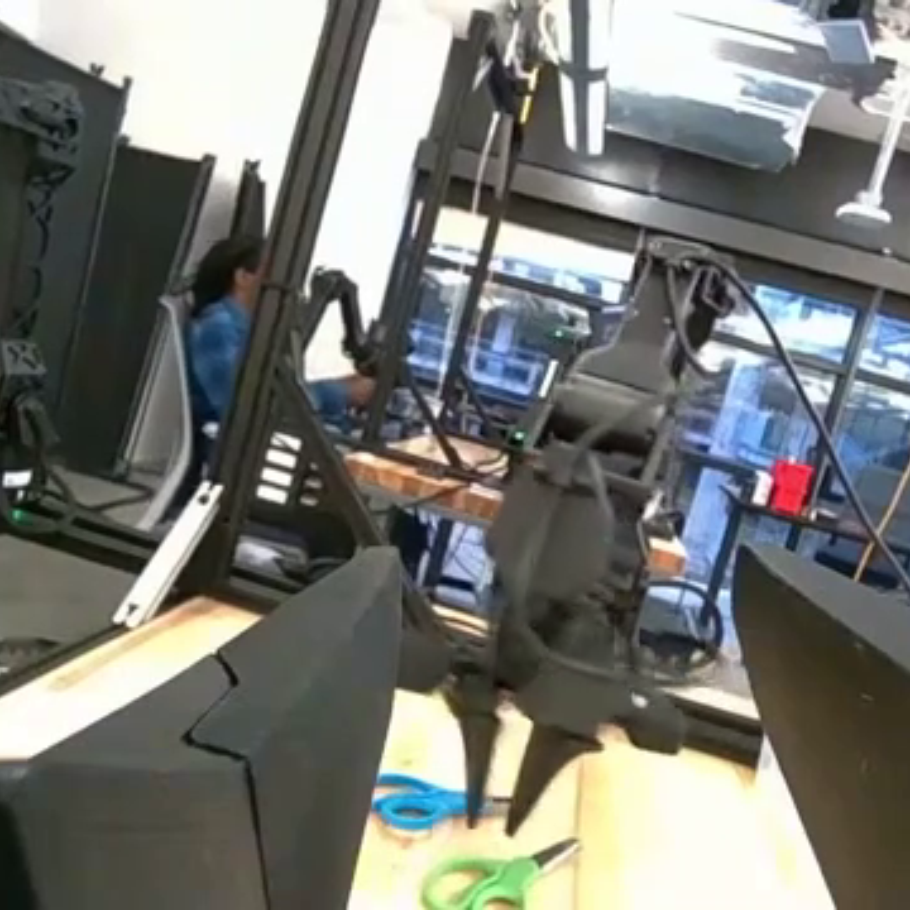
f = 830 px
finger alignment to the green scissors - Left by 1.5 cm, then down by 33.4 cm
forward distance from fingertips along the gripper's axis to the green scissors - 25.5 cm
